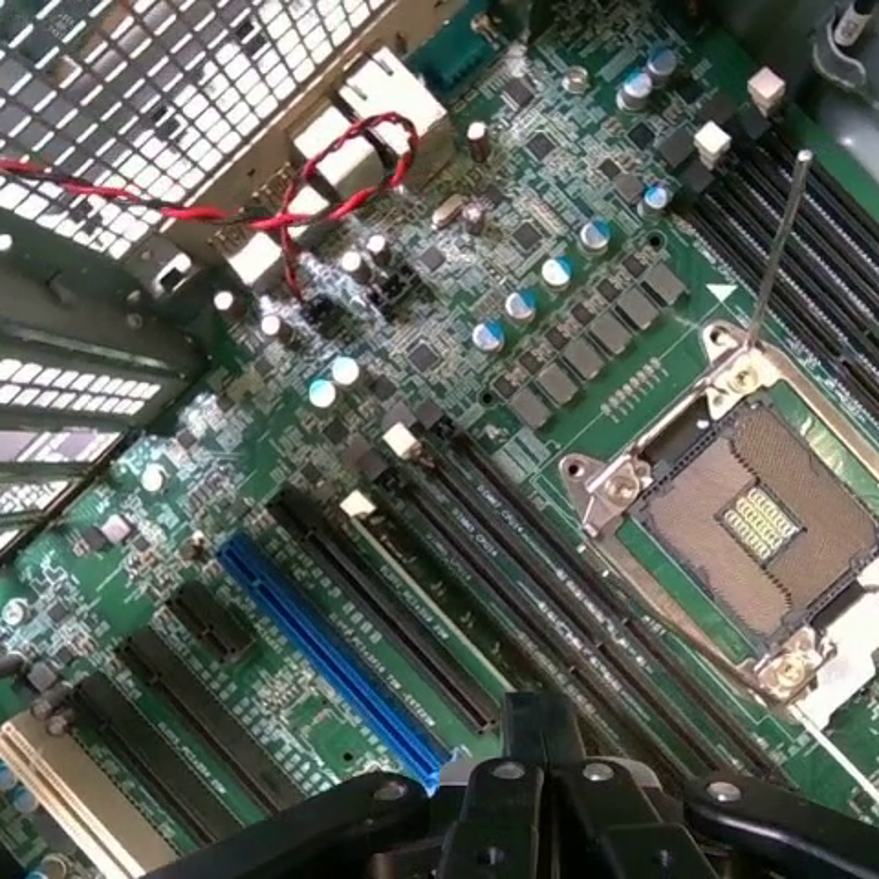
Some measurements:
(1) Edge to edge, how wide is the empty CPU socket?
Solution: 5.8 cm
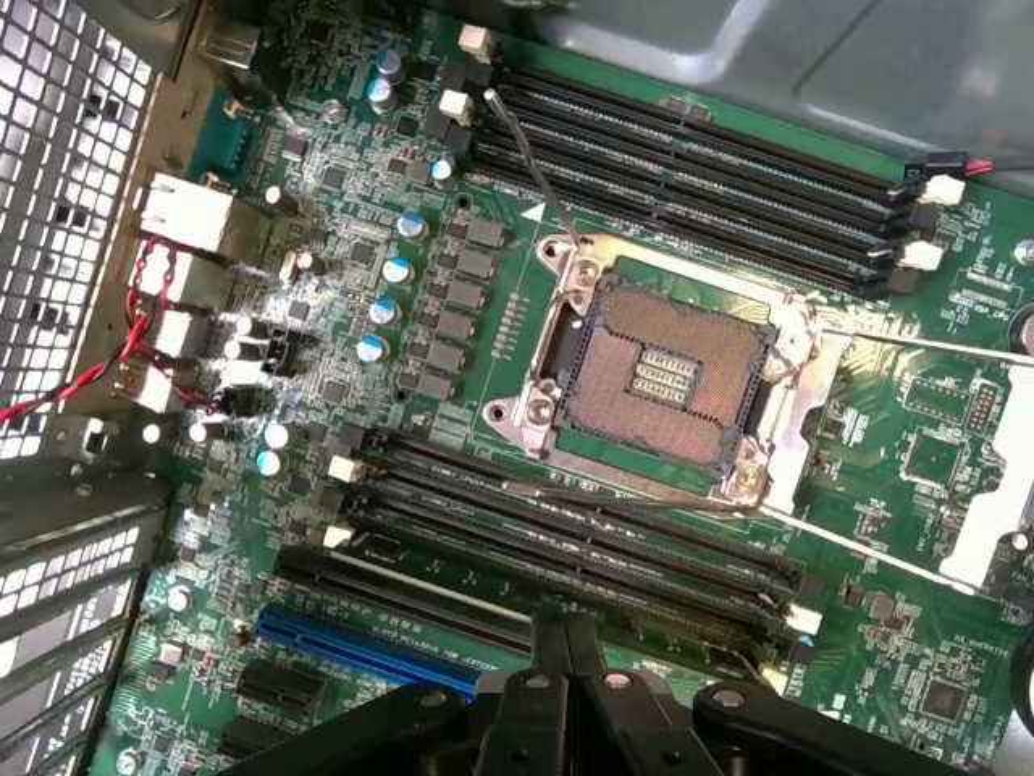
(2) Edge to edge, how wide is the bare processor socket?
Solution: 5.7 cm
